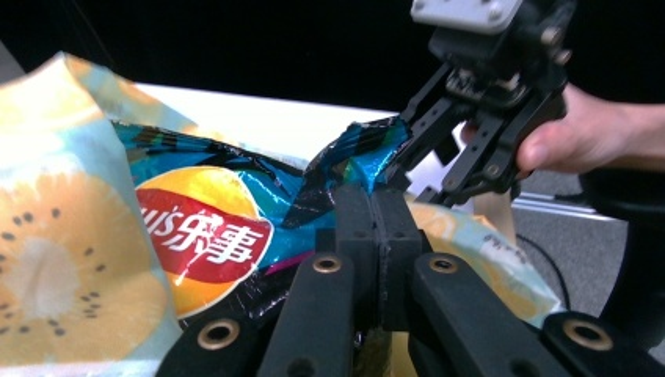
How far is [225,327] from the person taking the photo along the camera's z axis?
6.1cm

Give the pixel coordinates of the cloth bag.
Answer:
[54,259]

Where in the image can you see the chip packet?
[212, 236]

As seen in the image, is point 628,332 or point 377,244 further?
point 628,332

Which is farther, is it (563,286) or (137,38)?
(137,38)

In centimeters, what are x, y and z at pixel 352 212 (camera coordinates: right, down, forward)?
(0.5, 0.6, 9.2)

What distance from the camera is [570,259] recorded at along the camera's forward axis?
1.083m

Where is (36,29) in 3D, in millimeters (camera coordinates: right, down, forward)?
(-920, -496, 1053)

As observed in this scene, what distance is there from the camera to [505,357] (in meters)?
0.049

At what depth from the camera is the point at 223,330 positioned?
0.060 metres

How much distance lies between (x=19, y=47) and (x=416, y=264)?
1444mm

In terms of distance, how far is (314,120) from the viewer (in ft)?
1.353

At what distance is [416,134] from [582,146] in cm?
9.7

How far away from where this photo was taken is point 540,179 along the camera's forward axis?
133.0 centimetres

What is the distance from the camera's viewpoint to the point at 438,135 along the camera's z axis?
22.7cm

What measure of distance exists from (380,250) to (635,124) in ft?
0.777

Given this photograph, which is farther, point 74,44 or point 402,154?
point 74,44

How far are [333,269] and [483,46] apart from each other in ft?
0.497

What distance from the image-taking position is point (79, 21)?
3.714 feet
